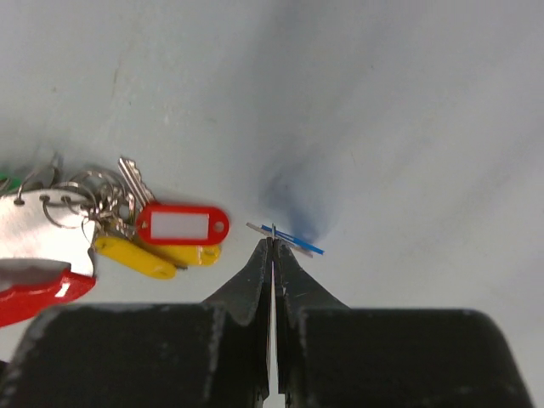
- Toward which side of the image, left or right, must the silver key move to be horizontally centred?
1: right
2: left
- 1
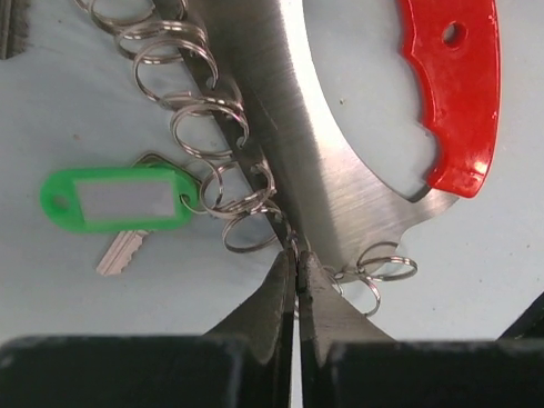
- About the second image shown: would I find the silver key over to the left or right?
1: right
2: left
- 2
